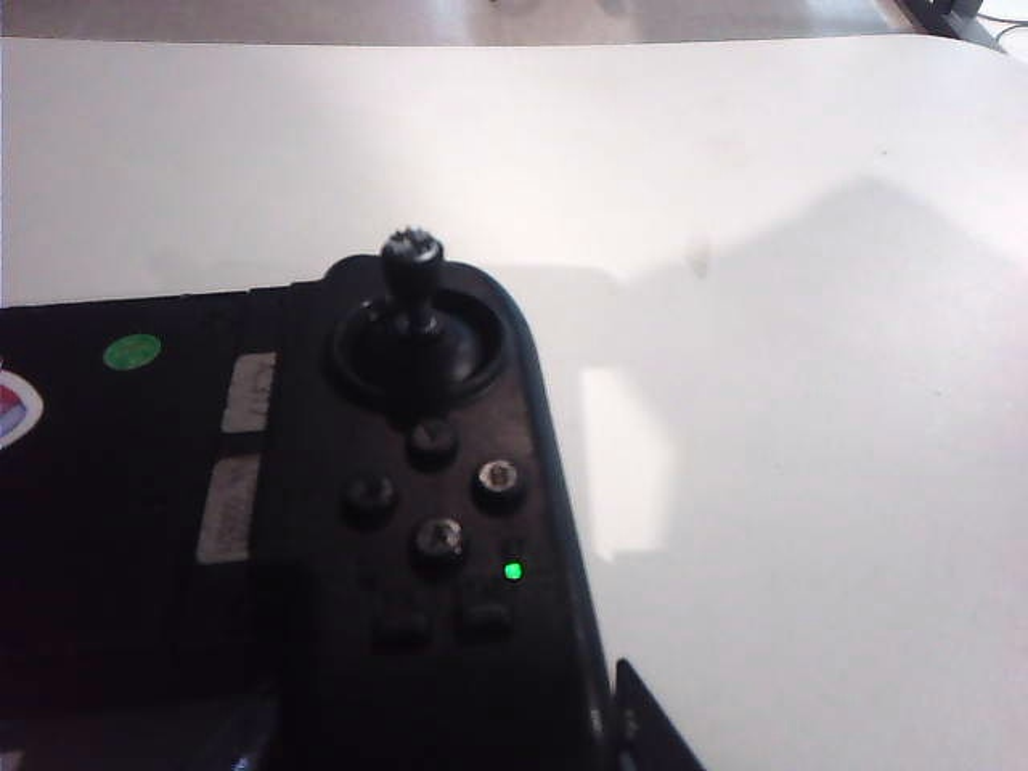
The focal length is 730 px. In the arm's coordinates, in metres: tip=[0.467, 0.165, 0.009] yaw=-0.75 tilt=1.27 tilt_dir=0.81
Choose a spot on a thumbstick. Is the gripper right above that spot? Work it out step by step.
Thumbstick: at (412, 256)
Going straight down, the gripper lands at: (455, 667)
Gap right in the image ≈ -0.009 m
Gap up in the image ≈ 0.049 m
Image right, in the arm's axes = (cos(yaw), sin(yaw)) = (cos(-0.75), sin(-0.75)) = (0.732, -0.682)
Image up, in the arm's axes = (-sin(yaw), cos(yaw)) = (0.682, 0.732)
Move = gap right × image right + gap up × image up = -0.009 × (0.732, -0.682) + 0.049 × (0.682, 0.732) = (0.027, 0.042) m
New position = tip + move = (0.467, 0.165) + (0.027, 0.042) = (0.494, 0.207) m
Length of the move = √(0.027² + 0.042²) = 0.050 m
Lined up (within 0.02 m)? 0.050 ≥ 0.02, so no
